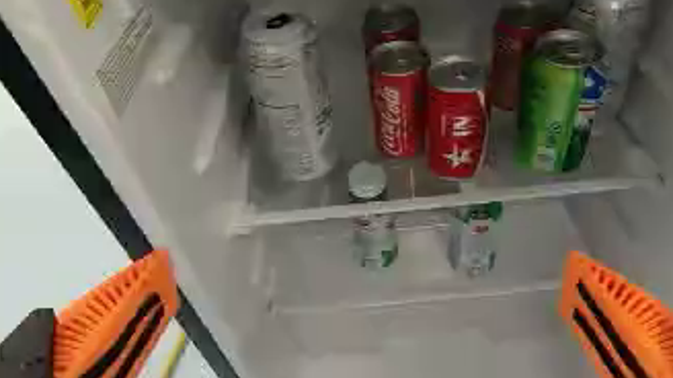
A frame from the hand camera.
Not the length, the width: how wide is the white can seen at 282,62?
About 6.2 cm
please estimate depth for the white can seen at 282,62
About 38.2 cm
please estimate depth for the tall whitish can seen at 616,1
About 38.9 cm
